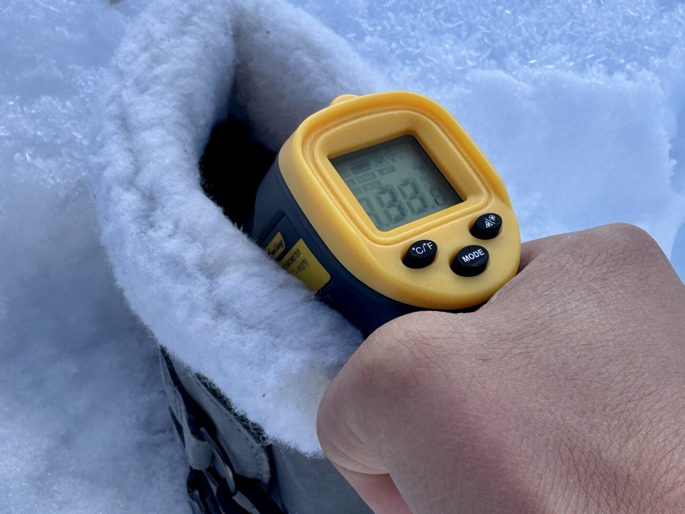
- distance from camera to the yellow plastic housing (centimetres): 21
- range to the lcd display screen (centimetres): 23
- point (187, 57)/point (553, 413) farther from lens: point (187, 57)
